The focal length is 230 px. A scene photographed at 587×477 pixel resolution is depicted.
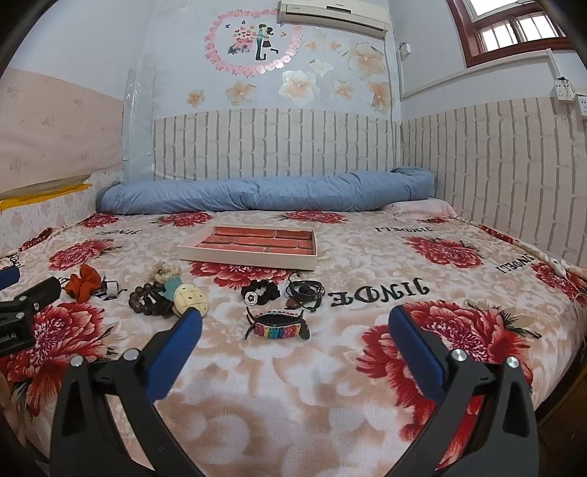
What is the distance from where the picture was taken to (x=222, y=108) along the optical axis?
4.227ft

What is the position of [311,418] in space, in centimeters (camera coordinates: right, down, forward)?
(1.6, 15.8, 15.5)

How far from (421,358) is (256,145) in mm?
1527

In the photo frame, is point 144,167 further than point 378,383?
Yes

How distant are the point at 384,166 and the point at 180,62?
1.751 metres

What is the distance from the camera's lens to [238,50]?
115.1cm

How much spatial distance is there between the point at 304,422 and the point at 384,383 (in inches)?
3.70

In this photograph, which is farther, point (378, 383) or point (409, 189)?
point (409, 189)

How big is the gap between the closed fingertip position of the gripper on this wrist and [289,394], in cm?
12.4

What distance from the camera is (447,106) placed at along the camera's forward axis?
3.008 ft

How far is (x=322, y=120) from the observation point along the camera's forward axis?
1393 mm

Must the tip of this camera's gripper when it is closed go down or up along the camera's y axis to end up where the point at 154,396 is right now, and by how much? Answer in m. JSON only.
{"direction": "down", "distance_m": 0.020}

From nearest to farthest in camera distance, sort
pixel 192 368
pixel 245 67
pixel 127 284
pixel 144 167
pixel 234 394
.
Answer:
pixel 234 394 → pixel 192 368 → pixel 127 284 → pixel 245 67 → pixel 144 167

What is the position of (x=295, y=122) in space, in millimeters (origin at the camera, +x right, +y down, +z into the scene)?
(9, -802, 1380)

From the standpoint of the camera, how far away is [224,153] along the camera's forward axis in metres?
1.393

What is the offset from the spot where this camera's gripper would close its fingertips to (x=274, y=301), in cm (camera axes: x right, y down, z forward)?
(-3.4, 6.4, 23.8)

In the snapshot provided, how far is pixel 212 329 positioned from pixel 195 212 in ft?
2.898

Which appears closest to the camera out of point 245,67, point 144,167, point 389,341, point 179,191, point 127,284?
point 389,341

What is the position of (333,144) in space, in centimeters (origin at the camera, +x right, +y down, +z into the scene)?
(27.4, -66.6, 145.6)

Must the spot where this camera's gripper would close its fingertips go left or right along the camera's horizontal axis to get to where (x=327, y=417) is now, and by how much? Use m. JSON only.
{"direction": "right", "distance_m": 0.028}

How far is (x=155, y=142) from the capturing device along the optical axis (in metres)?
1.289

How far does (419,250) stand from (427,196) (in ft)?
2.262

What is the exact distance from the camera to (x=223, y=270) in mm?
472

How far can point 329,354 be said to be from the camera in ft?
0.789

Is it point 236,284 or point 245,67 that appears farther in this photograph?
point 245,67

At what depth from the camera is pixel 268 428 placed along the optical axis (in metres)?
0.142

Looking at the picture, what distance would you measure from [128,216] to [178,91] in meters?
0.955
